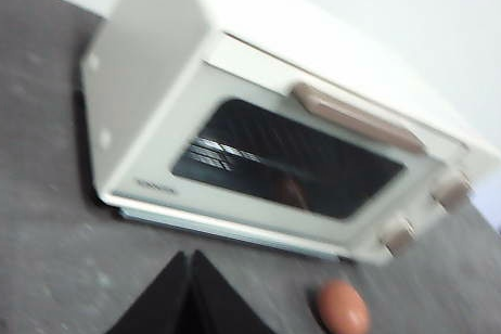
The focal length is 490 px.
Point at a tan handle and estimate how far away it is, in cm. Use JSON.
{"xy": [318, 102], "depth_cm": 34.5}
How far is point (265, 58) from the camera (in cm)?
34.1
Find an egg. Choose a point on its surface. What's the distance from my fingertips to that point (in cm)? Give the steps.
Where the fingertips would meet: at (194, 264), depth ≈ 12.3 cm
Egg: at (342, 308), depth ≈ 47.5 cm
Ahead = object depth - fingertip depth = 47.5 - 12.3 = 35.2 cm
Right of the fingertips ≈ 14.5 cm
Down from the fingertips ≈ 12.7 cm
Distance = √(ahead² + right² + down²) = √(35.2² + 14.5² + 12.7²) = 40.1 cm
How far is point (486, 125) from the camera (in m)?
1.154
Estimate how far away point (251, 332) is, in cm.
8.0
